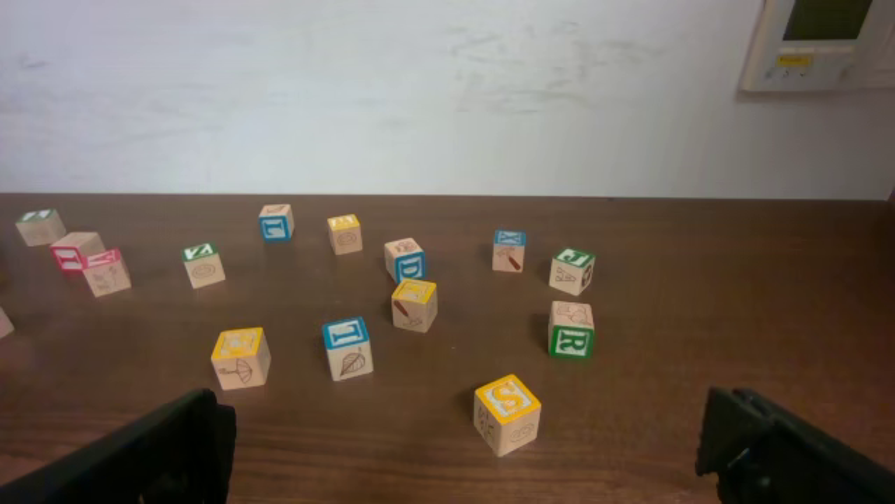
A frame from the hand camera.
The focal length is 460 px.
[INFO] the W-sided cube located at (346, 338) left or right of hand: left
[INFO] the green R-sided cube located at (569, 335) distance along gripper axis: 209 mm
[INFO] the green R-sided cube located at (569, 335) left or right of hand: right
[INFO] the W-sided cube located at (346, 338) along-axis distance ahead of gripper: 193 mm
